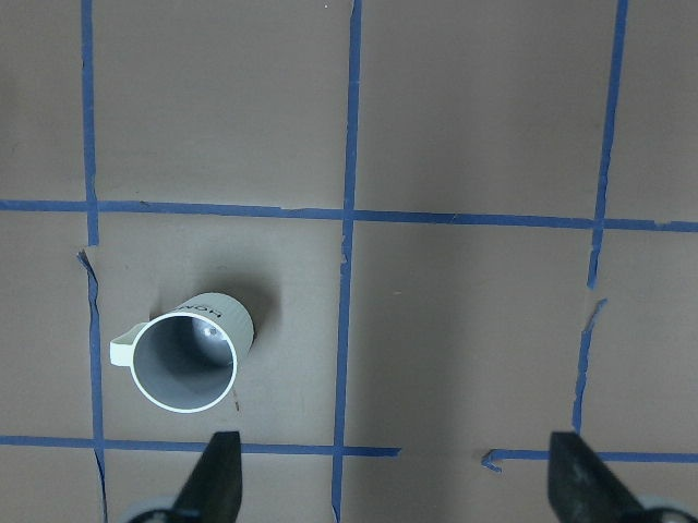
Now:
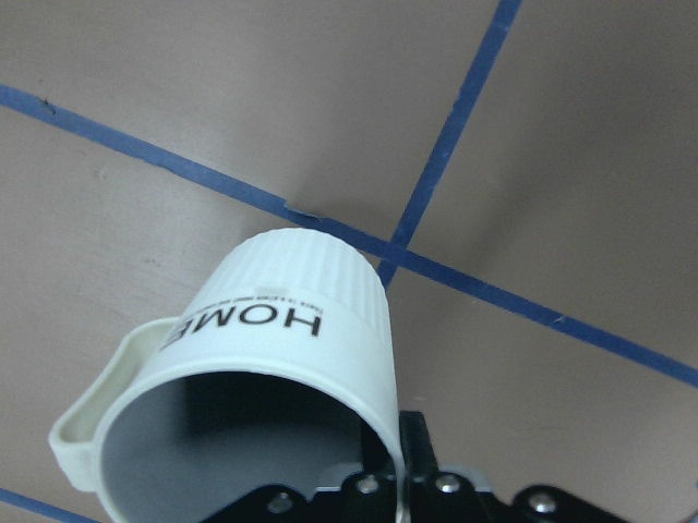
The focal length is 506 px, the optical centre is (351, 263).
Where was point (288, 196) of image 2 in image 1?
[281, 204]
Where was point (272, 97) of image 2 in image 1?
[254, 156]
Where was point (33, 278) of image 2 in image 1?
[160, 301]
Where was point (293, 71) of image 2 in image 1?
[260, 140]
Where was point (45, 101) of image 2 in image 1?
[142, 201]
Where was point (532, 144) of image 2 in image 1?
[395, 129]
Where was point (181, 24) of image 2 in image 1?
[198, 138]
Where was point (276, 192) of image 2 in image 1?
[273, 204]
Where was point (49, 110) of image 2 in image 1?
[145, 205]
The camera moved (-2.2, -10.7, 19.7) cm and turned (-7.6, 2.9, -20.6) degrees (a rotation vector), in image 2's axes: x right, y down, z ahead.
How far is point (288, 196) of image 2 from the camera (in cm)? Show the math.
In image 1: (281, 204)
Lens distortion: small
With the camera's turn undone = (281, 204) rotated by (7.6, -2.9, 20.6) degrees = (291, 109)
Disparity in y = 109 − 196 = -87 px
Pixels from centre = 109 − 263 = -154 px
Depth = (focal length × move down − pixels from centre × move ahead) / disparity = (506 × (-10.7) − (-154) × 19.7) / (-87) = (-5414.2 − (-3033.8)) / (-87) = -2380.4 / (-87) = 27.4 cm
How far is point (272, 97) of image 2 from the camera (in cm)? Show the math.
In image 1: (254, 156)
Lens distortion: small
With the camera's turn undone = (254, 156) rotated by (7.6, -2.9, 20.6) degrees = (282, 50)
Disparity in y = 50 − 97 = -47 px
Pixels from centre = 50 − 263 = -213 px
Depth = (focal length × move down − pixels from centre × move ahead) / disparity = (506 × (-10.7) − (-213) × 19.7) / (-47) = (-5414.2 − (-4196.1)) / (-47) = -1218.1 / (-47) = 25.9 cm
